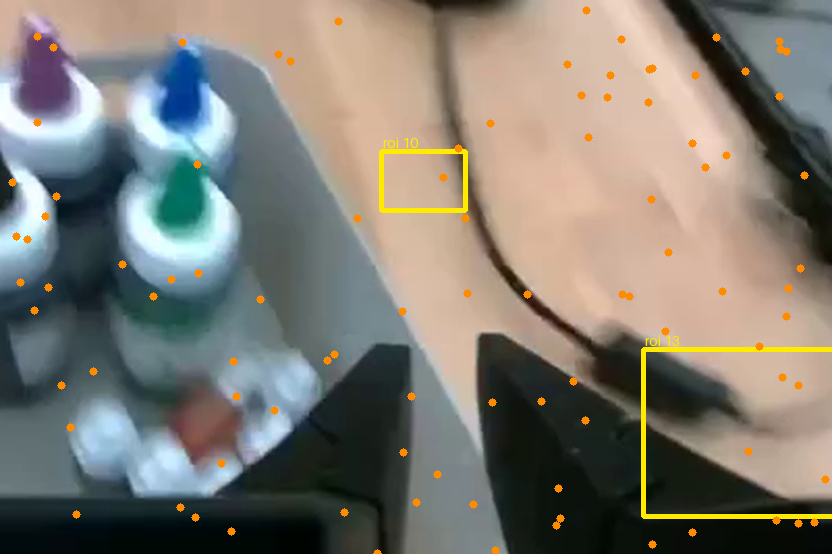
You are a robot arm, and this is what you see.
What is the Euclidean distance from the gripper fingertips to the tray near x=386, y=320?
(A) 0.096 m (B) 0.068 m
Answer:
(A) 0.096 m
